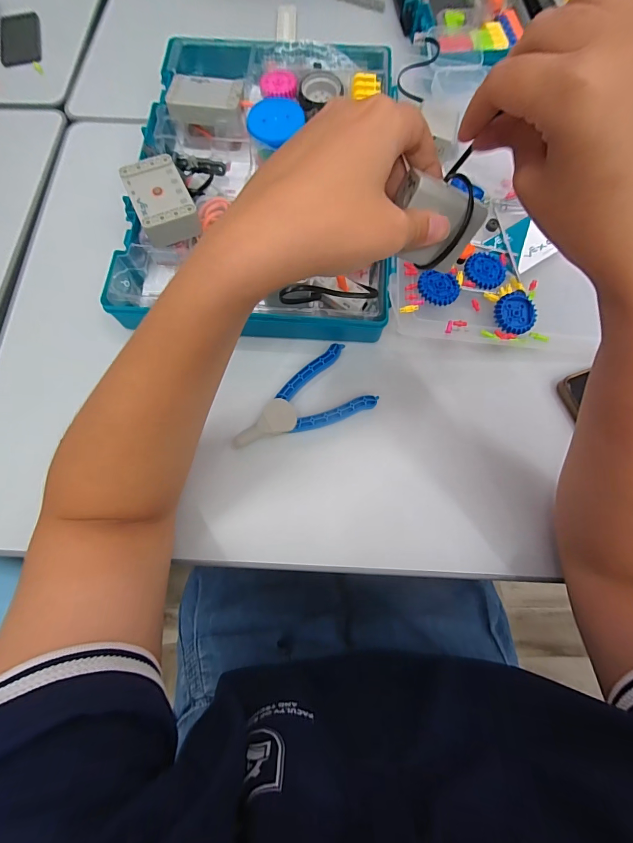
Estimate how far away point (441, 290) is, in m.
0.335
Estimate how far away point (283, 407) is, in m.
0.321
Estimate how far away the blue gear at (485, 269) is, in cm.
35.0
